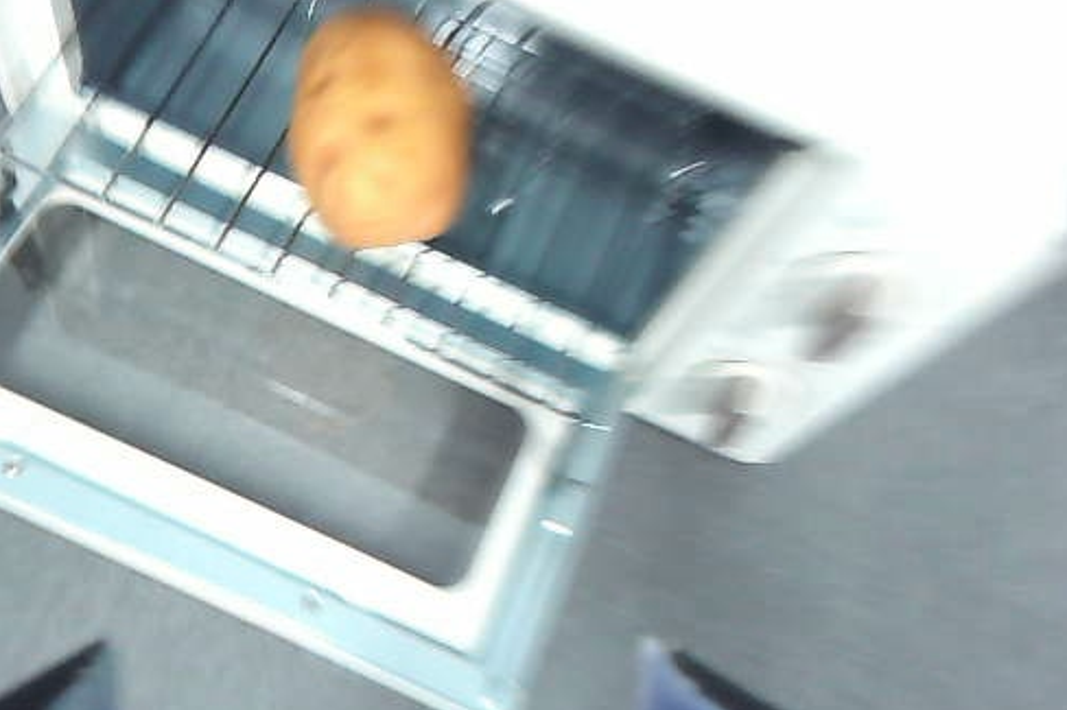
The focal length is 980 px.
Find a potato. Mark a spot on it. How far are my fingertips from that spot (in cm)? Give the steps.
Where the fingertips would meet: pixel (397, 665), depth ≈ 13.4 cm
Potato: pixel (383, 119), depth ≈ 32.3 cm
Ahead = object depth − fingertip depth = 32.3 − 13.4 = 18.9 cm
Right of the fingertips ≈ -0.5 cm
Down from the fingertips ≈ -14.3 cm
Straight-line distance = √(ahead² + right² + down²) = √(18.9² + (-0.5)² + (-14.3)²) = 23.7 cm
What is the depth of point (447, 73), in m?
0.332
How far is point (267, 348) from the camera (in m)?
0.446
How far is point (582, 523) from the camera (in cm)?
43.9
